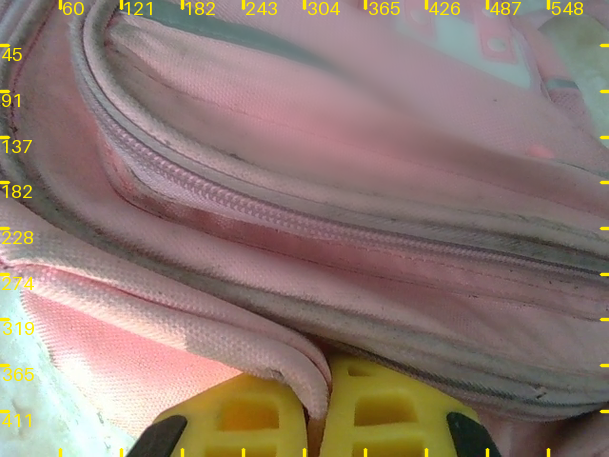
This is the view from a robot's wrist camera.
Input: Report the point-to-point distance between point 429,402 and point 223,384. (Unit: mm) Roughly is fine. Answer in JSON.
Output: {"result_mm": 39}
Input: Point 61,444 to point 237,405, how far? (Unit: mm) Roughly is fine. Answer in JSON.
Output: {"result_mm": 267}
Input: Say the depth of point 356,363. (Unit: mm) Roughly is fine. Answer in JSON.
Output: {"result_mm": 86}
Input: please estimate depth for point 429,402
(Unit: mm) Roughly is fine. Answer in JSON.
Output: {"result_mm": 67}
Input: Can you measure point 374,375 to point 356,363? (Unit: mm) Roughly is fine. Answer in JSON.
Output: {"result_mm": 9}
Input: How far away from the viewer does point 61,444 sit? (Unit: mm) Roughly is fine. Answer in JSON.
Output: {"result_mm": 256}
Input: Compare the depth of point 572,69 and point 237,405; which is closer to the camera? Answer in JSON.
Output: {"result": "point 237,405"}
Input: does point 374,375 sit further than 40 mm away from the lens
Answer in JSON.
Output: {"result": true}
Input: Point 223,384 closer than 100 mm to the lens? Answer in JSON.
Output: {"result": true}
